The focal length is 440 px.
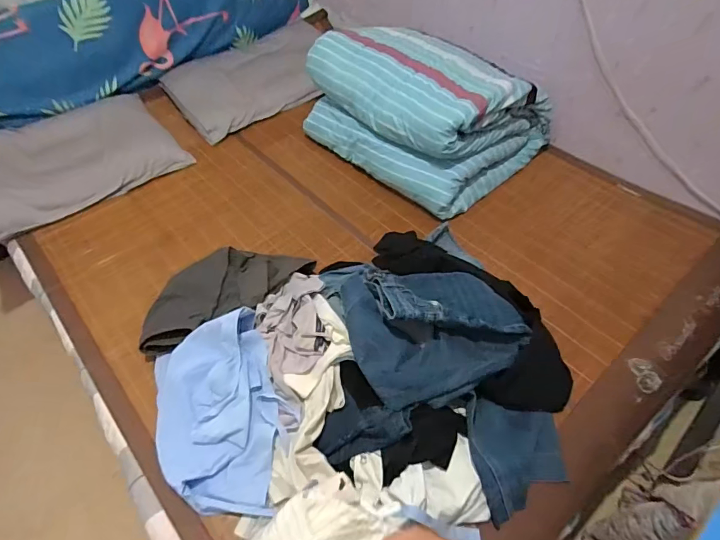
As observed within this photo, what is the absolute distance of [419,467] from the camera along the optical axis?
794mm

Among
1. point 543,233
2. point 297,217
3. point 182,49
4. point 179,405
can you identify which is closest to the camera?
point 179,405

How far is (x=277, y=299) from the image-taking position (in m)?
1.05

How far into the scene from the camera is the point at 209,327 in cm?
93.5

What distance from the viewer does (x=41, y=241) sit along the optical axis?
129.6cm

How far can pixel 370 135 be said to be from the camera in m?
1.36

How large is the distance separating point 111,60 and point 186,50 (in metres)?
0.27

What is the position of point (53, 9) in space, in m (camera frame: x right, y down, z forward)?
(-0.994, -0.844, 1.425)

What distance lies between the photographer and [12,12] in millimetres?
1362

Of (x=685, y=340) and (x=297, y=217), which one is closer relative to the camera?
(x=685, y=340)

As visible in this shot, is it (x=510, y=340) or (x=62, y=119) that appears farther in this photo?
(x=62, y=119)

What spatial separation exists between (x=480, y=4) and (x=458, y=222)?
0.76 meters

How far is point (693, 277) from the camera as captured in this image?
3.787 feet

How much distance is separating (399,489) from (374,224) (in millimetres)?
770

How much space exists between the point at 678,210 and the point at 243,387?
51.14 inches

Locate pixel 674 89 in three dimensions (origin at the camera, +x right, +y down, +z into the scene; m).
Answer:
(0.877, -0.503, 1.222)

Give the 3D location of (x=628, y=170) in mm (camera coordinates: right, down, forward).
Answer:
(870, -321, 1420)

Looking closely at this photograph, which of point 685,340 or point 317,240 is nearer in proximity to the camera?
point 685,340

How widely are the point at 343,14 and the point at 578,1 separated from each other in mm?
1060

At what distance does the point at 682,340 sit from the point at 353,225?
2.940 ft

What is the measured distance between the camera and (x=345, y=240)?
1310mm

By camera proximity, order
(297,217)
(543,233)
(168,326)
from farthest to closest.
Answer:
(297,217), (543,233), (168,326)

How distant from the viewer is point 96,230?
4.421ft
